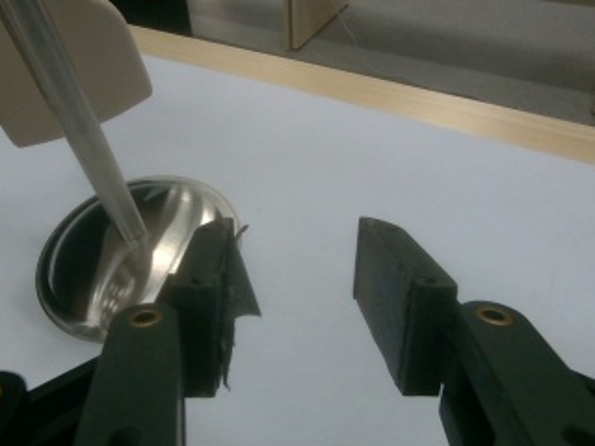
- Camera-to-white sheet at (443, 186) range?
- 32.6 cm
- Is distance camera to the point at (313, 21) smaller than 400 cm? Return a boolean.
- true
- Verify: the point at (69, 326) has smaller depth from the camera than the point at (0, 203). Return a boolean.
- true
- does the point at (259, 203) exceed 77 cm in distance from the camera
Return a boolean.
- false
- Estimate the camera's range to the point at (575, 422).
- 5.1 cm
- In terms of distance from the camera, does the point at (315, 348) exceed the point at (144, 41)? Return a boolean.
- false
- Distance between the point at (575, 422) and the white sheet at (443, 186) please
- 29.1 cm
